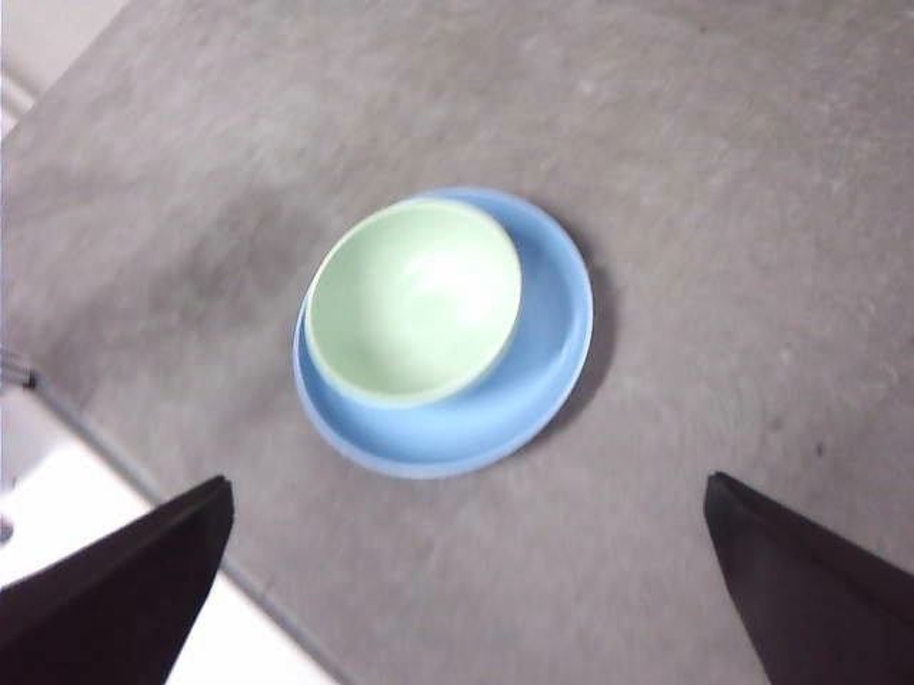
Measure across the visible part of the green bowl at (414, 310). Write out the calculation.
Real span ≈ 13.2 cm
Edge pixels: (310, 302), (519, 302)
Apparent span = 519 − 310 = 209 px
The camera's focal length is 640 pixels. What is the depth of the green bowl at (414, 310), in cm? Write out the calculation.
Distance = focal length × real span ÷ apparent span = 640 × 13.2 ÷ 209 = 40.4 cm
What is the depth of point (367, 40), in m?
0.562
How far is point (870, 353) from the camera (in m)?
0.355
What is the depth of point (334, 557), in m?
0.397
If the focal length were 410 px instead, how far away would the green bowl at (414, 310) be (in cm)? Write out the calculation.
Distance = focal length × real span ÷ apparent span = 410 × 13.2 ÷ 209 = 25.9 cm
